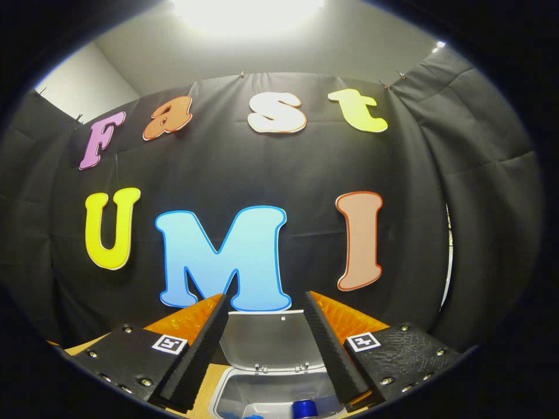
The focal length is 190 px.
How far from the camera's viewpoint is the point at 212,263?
407 mm

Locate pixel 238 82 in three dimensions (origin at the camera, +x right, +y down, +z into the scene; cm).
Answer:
(-15.2, -59.6, 58.4)

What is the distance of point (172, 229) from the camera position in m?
0.422

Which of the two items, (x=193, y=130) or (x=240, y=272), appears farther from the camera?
(x=193, y=130)

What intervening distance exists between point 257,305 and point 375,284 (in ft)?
1.140

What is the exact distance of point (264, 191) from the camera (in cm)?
46.4

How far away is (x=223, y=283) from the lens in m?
0.398

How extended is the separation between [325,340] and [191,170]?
0.524m

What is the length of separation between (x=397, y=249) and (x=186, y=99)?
38.11 inches

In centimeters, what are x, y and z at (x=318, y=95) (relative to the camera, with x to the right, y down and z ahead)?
(15.9, -49.6, 57.6)

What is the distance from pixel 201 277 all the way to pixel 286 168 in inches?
15.15

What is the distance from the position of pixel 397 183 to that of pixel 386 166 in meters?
0.070

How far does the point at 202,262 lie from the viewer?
1.333 ft

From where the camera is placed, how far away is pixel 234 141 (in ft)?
1.649

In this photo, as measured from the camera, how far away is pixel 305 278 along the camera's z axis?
1.406 ft

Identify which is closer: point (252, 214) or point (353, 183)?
point (252, 214)

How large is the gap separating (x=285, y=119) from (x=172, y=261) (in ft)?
1.911

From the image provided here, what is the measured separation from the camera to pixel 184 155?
48.6 cm

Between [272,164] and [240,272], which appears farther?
[272,164]

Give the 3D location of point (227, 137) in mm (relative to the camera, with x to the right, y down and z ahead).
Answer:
(-152, -250, 507)

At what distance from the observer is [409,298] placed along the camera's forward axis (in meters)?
0.442
